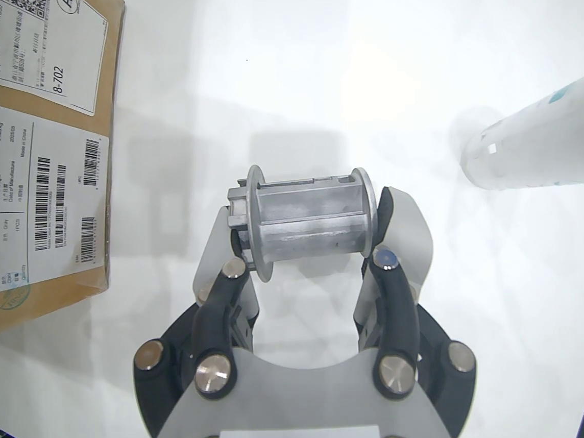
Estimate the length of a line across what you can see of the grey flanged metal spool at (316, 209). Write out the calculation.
Real size ≈ 5.8 cm
Edge pixels: (236, 229), (374, 195)
Size in the image = √((374 − 236)² + (229 − 195)²) = 142 px
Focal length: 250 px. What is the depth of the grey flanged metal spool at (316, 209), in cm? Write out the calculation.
Distance = focal length × real size ÷ size in the image = 250 × 5.8 ÷ 142 = 10.2 cm
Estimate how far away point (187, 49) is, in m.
0.177
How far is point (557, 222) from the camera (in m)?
0.151
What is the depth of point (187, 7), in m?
0.176
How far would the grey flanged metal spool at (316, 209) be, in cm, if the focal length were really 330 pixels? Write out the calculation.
Distance = focal length × real size ÷ size in the image = 330 × 5.8 ÷ 142 = 13.5 cm
